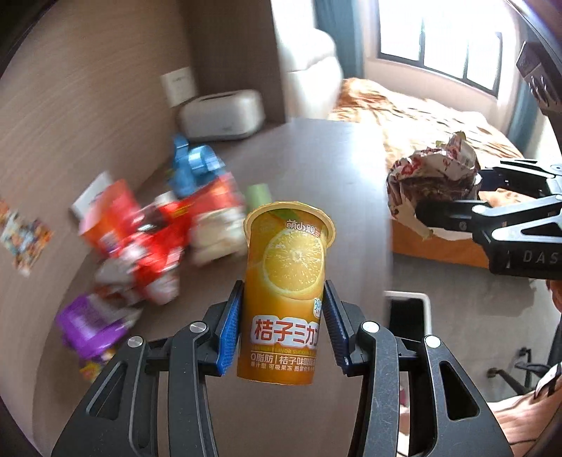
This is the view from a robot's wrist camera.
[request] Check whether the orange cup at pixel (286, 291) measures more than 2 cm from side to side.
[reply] yes
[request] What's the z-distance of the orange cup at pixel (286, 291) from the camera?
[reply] roughly 9.4 cm
